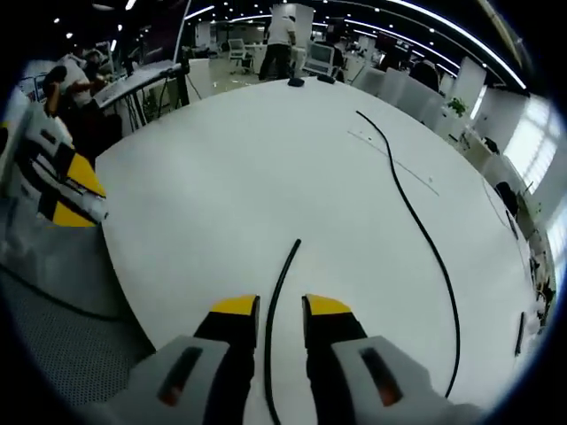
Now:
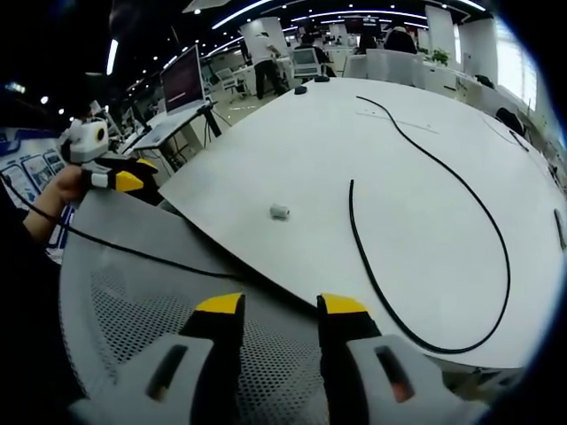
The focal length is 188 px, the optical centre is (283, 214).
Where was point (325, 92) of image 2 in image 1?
[324, 94]
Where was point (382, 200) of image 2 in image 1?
[330, 286]
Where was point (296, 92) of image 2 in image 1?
[290, 83]
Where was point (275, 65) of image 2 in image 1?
[289, 52]
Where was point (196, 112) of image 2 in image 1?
[159, 74]
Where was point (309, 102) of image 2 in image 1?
[301, 99]
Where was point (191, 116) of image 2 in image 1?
[153, 78]
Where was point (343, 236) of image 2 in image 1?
hidden
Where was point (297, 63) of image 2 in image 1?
[311, 57]
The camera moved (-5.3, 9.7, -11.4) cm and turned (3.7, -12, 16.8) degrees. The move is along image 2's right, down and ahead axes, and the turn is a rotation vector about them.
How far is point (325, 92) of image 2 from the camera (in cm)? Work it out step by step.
In image 1: (324, 94)
Lens distortion: too large to triangulate
Depth by eye ≈ 73.2 cm
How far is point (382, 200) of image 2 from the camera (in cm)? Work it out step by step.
In image 1: (330, 286)
Lens distortion: too large to triangulate
Depth by eye ≈ 29.7 cm
